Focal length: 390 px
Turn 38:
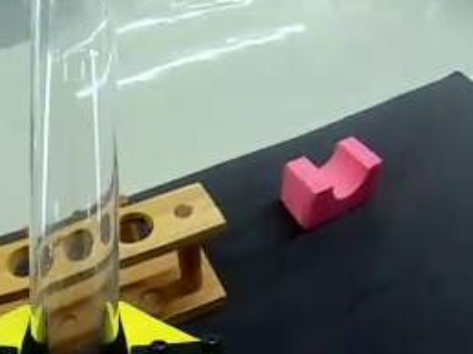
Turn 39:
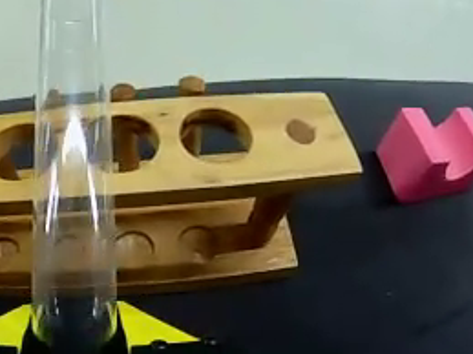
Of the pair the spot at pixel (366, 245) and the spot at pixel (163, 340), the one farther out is the spot at pixel (366, 245).
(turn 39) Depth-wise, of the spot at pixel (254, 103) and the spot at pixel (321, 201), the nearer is the spot at pixel (254, 103).
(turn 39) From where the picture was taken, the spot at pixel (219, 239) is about 0.18 m away.
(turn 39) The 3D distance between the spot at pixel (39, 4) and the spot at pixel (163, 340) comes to 2.12 m.
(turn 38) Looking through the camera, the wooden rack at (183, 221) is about 0.20 m away.
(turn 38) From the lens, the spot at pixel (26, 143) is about 1.82 m away.
